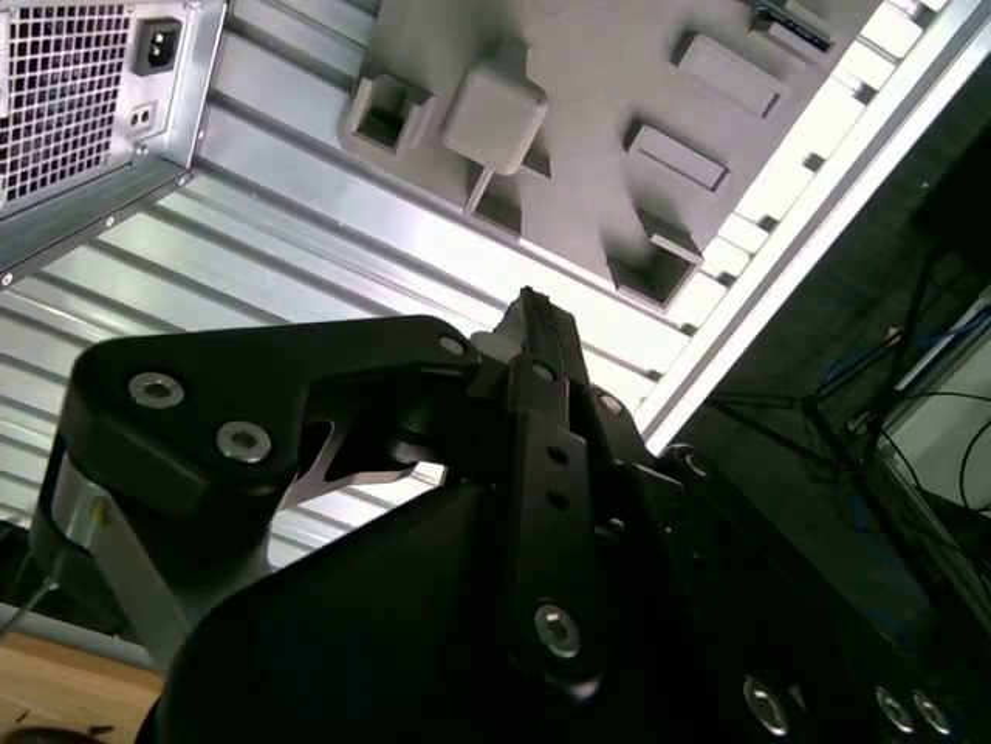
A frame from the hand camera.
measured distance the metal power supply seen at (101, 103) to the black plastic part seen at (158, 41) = 4.8 cm
